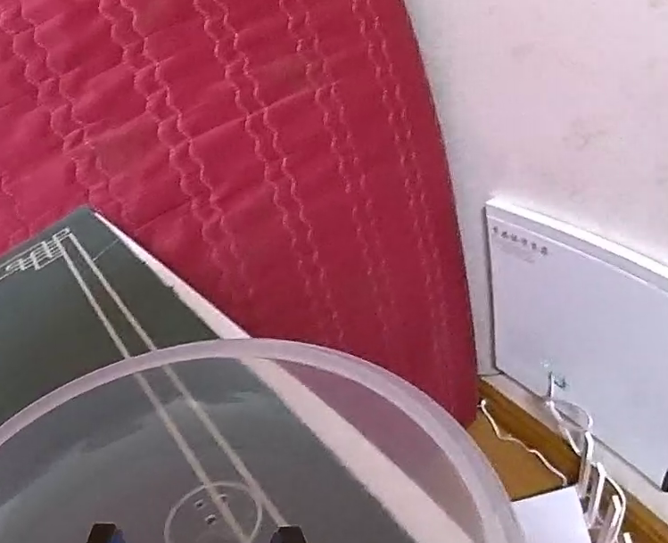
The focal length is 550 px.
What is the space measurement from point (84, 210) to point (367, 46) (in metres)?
0.419

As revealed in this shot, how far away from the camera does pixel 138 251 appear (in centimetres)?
40.3

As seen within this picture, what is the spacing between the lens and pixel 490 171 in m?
0.791

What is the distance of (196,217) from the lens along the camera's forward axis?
2.006 ft

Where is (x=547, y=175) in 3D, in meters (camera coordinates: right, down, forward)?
(0.295, -0.141, 0.710)

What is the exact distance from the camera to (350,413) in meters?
0.199

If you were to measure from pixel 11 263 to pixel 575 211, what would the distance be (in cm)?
68.0

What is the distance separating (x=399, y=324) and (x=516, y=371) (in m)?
0.247

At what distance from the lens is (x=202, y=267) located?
2.063 feet

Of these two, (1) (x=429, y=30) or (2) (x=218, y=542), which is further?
(1) (x=429, y=30)

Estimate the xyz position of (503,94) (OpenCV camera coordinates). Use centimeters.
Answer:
(23.6, -24.4, 69.7)

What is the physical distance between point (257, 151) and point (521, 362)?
0.560m

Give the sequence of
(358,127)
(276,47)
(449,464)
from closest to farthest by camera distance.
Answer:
(449,464) < (276,47) < (358,127)

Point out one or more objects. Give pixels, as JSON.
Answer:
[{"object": "clear bowl", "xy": [415, 409]}]

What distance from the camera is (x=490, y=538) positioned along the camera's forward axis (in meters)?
0.125

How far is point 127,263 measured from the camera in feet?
1.265

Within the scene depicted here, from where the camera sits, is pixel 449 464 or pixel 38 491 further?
pixel 38 491

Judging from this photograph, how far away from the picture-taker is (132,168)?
561 millimetres
